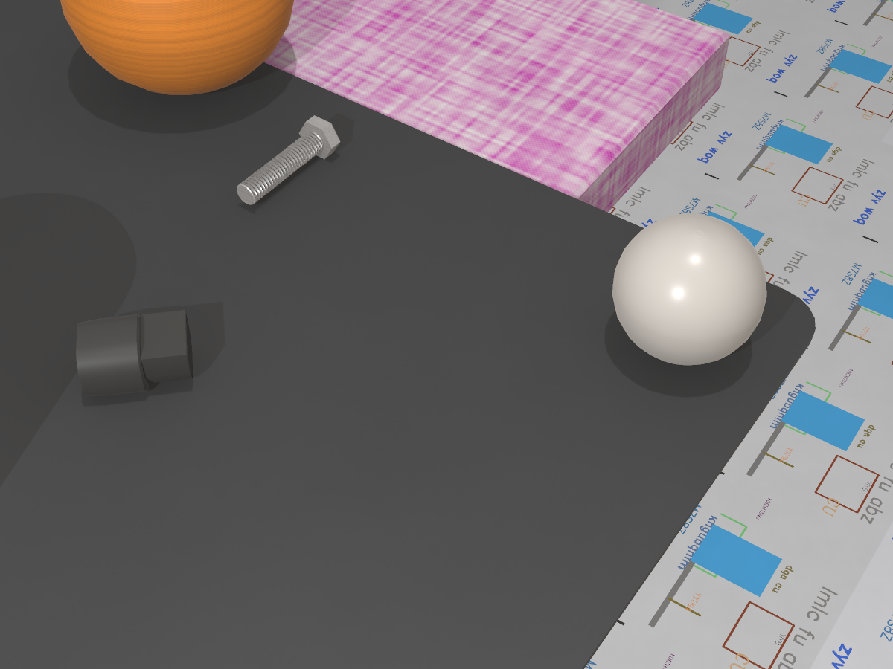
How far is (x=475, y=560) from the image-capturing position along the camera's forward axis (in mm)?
332

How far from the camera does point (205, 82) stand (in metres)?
0.44

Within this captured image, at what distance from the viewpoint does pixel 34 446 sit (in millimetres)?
357

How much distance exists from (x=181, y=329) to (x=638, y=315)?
0.417 ft

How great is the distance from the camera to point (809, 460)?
1.23 metres

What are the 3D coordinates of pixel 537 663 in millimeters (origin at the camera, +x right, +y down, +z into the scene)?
(22, 79, 312)

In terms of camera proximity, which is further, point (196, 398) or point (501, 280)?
point (501, 280)

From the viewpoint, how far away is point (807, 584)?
1.13 m

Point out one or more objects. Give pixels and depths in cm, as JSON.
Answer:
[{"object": "bolt", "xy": [290, 159], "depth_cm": 42.8}]

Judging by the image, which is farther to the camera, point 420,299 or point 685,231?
point 420,299

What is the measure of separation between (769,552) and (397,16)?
784mm

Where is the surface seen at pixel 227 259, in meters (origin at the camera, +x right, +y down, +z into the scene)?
(-0.068, -0.024, 0.409)

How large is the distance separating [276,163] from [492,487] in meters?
0.14

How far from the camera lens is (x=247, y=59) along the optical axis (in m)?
0.44

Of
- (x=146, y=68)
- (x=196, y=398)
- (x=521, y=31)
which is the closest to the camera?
(x=196, y=398)

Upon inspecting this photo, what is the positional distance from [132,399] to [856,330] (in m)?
1.10

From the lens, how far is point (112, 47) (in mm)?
429

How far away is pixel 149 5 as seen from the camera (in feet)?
1.36
